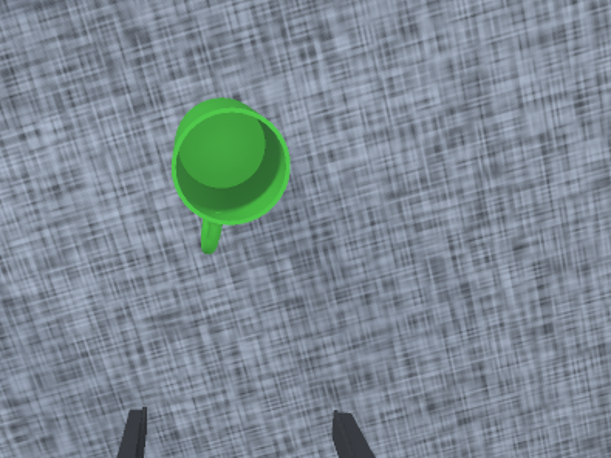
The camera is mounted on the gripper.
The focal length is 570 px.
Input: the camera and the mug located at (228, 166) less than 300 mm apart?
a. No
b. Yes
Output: a
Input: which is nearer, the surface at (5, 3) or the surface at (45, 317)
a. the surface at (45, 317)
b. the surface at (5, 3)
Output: b
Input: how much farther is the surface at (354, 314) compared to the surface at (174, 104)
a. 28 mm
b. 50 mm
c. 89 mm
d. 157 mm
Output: c
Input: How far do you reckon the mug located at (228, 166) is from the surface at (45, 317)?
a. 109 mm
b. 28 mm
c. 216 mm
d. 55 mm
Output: c
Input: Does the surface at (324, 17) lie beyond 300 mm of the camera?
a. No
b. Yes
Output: b
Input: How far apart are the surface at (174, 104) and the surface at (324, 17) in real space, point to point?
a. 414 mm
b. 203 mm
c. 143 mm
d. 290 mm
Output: c
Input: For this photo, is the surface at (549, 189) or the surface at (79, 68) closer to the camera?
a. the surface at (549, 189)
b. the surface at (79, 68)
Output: b
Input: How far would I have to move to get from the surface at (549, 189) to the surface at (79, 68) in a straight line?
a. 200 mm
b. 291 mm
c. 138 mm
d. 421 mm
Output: d
